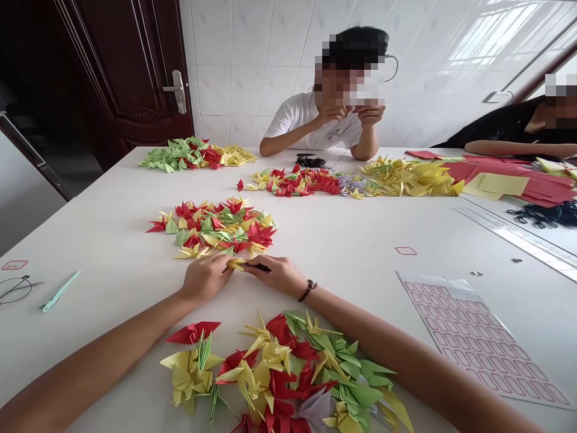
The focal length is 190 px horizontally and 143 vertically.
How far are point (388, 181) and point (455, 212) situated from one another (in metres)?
0.222

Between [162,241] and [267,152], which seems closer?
[162,241]

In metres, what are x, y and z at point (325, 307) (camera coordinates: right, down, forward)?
(0.050, 0.180, 0.311)

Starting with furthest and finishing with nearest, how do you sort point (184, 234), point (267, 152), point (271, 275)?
point (267, 152), point (184, 234), point (271, 275)

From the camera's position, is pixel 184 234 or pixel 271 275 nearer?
pixel 271 275

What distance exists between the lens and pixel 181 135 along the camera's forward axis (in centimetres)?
153.1

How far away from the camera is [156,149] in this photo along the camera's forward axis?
0.779 m

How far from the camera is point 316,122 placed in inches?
29.32

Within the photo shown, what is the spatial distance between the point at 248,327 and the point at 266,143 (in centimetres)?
91.1

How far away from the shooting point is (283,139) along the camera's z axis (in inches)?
33.45

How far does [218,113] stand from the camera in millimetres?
1569

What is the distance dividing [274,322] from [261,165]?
2.356 ft

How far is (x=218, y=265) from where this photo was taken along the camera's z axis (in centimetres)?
28.1

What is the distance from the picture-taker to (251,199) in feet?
1.894

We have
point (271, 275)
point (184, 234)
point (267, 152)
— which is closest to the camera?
point (271, 275)

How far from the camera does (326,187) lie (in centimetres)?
70.5

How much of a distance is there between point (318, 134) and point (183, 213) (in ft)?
2.880

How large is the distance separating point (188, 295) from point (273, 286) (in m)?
0.140

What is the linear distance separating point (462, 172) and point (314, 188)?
2.071ft

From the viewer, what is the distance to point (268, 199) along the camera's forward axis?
601 millimetres

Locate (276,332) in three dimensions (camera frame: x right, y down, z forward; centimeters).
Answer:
(-1.7, 22.0, 27.7)

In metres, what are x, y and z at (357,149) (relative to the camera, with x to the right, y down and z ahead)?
(0.284, -0.391, 0.977)

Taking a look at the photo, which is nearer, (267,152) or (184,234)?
(184,234)
